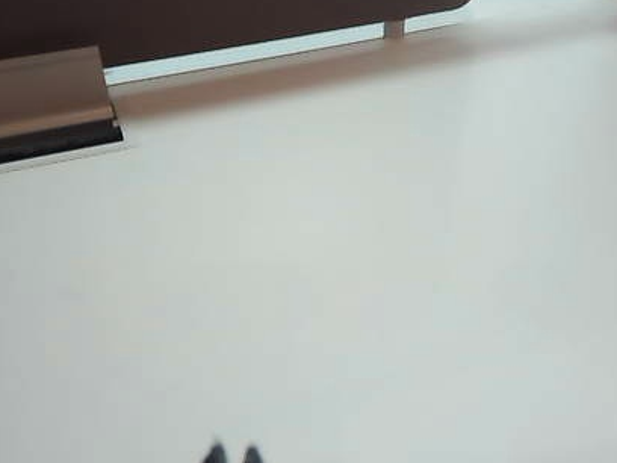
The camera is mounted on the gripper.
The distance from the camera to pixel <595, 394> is 31.0 cm.
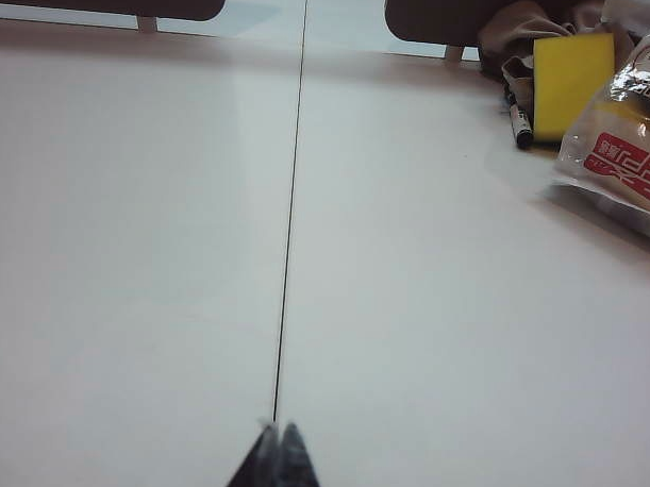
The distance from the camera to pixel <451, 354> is 26.0 cm.
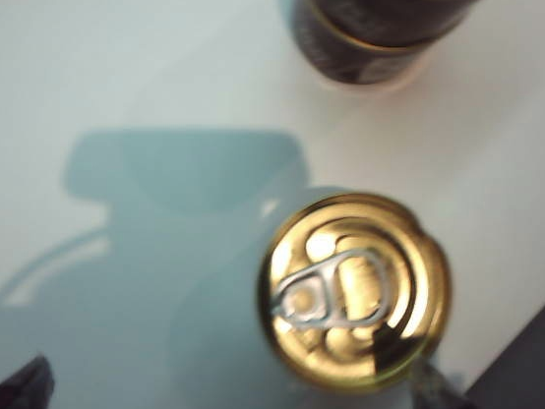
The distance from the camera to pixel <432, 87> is 16.4 cm.
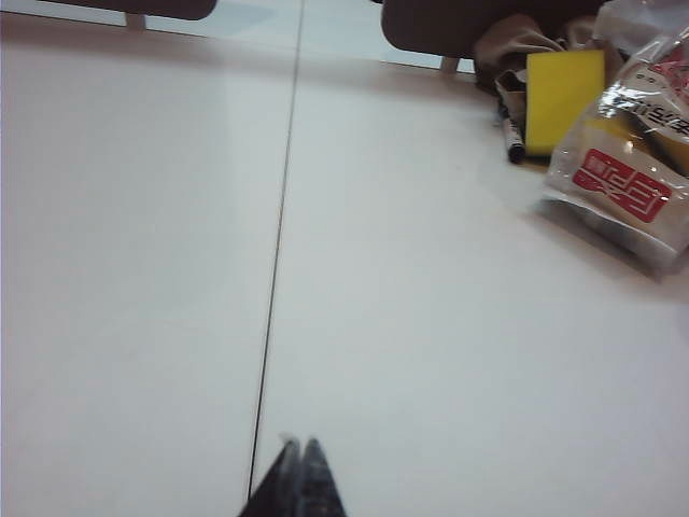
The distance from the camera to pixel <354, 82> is 58.7 cm.
